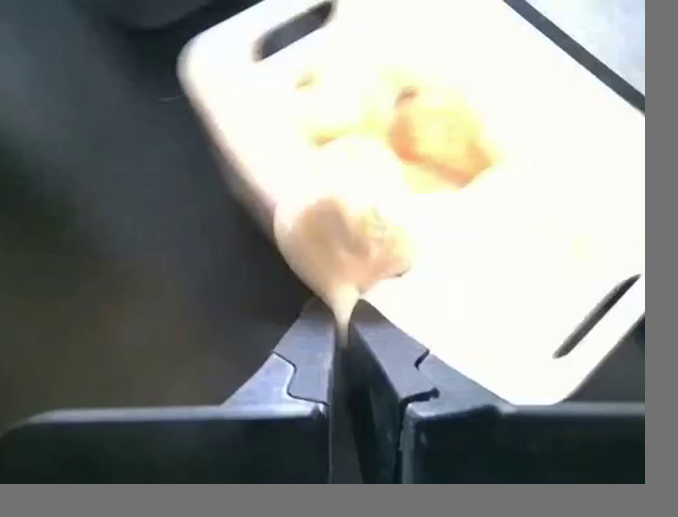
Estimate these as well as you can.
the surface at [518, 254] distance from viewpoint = 8 inches.
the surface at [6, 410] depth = 8 inches.
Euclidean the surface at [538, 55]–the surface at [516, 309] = 4 inches.
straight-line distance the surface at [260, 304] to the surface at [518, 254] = 5 inches.
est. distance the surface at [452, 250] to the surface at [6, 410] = 9 inches.
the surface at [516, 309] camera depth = 8 inches.
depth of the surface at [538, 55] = 8 inches.
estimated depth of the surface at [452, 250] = 8 inches.
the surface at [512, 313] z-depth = 8 inches.
